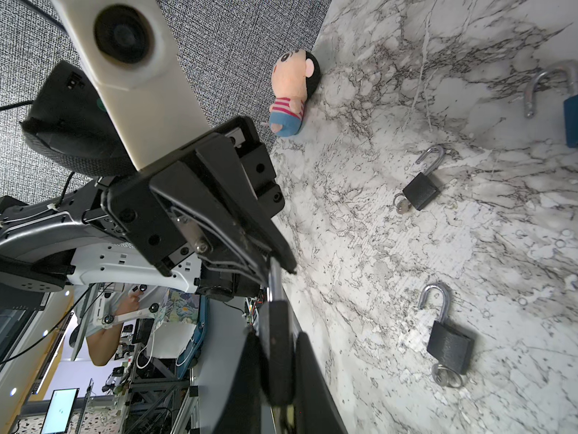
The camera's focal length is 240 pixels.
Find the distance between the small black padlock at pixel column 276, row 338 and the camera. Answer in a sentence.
The camera sees the small black padlock at pixel column 276, row 338 at a depth of 7.9 cm.

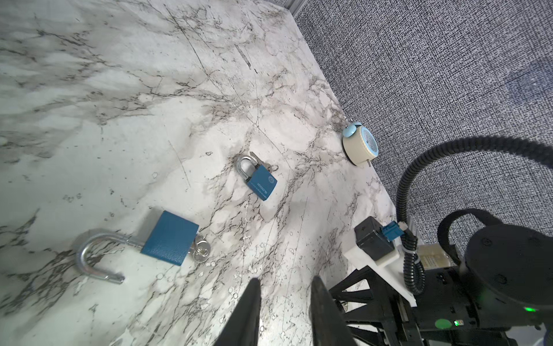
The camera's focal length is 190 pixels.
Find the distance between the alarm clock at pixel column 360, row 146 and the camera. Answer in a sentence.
The camera sees the alarm clock at pixel column 360, row 146 at a depth of 45.1 cm.

